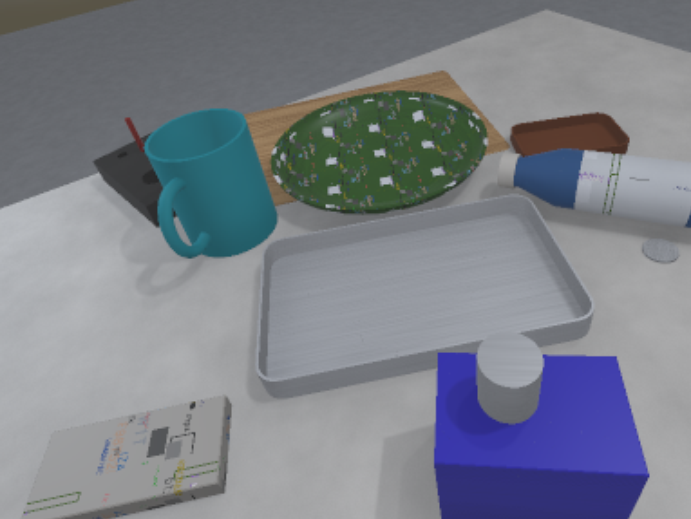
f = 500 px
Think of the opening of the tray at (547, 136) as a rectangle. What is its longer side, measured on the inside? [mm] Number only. 97
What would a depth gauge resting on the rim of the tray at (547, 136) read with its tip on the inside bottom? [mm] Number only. 11
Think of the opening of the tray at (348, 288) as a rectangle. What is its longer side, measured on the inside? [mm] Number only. 215
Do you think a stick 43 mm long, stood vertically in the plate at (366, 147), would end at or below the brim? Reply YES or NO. NO
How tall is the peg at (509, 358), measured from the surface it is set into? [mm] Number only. 29
